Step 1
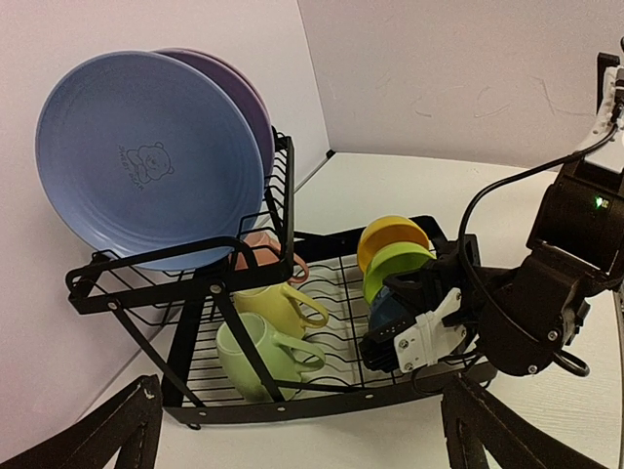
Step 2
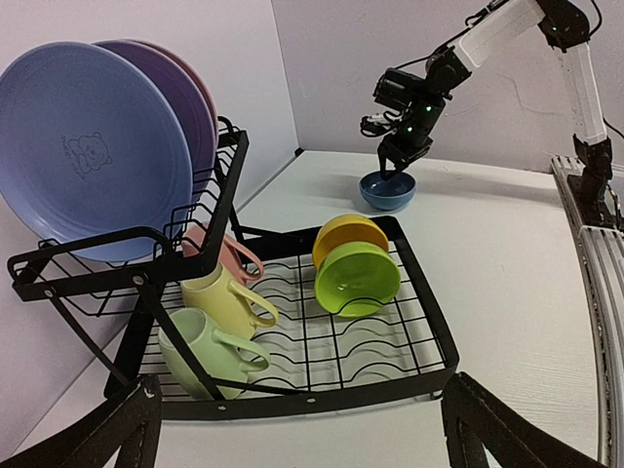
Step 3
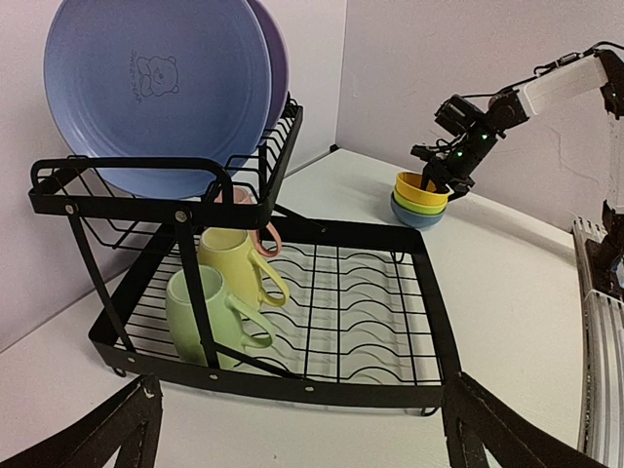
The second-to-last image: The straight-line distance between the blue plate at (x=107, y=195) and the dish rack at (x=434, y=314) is 36.7 cm.
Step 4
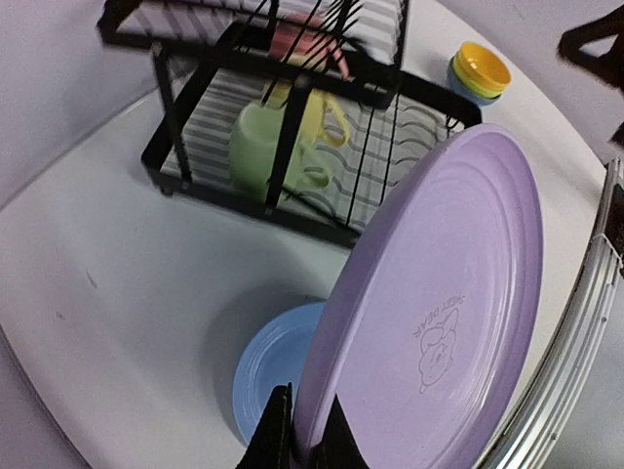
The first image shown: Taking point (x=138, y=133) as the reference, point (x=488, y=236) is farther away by 30.8 cm.
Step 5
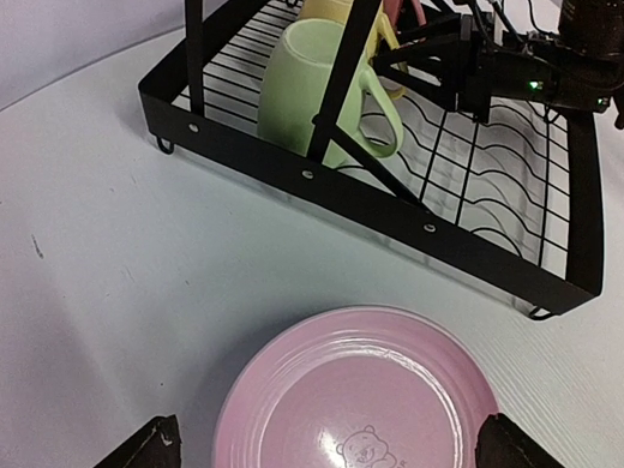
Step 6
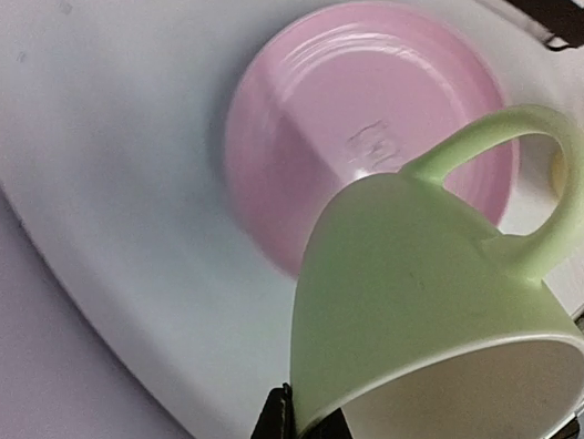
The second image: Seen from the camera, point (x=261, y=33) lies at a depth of 76.2 cm.
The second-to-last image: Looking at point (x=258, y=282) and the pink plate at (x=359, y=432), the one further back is point (x=258, y=282).
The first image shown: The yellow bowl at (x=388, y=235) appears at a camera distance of 45.0 cm.
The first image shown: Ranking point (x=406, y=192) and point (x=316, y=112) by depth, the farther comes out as point (x=316, y=112).
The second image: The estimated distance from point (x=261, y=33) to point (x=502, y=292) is 79.9 cm.
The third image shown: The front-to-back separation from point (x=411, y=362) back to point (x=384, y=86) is 45.6 cm.
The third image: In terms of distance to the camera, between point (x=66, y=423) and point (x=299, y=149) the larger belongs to point (x=299, y=149).
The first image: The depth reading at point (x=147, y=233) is 28.9 cm.
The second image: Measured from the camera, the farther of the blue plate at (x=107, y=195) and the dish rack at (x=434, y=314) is the dish rack.
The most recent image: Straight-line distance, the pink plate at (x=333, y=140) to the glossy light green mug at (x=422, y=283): 18.8 cm.
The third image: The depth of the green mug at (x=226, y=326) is 31.4 cm.
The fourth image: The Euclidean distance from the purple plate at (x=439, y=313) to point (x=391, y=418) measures 5.1 cm.
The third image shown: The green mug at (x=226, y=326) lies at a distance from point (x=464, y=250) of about 47.4 cm.
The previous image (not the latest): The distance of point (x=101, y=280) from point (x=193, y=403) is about 11.9 cm.
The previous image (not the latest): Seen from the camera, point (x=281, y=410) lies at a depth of 24.3 cm.
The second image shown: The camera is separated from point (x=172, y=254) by 20.4 cm.
